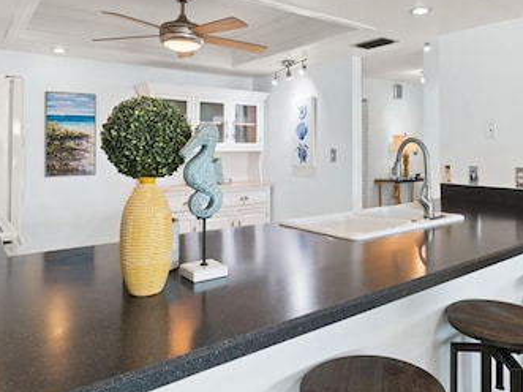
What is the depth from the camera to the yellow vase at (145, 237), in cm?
107.4
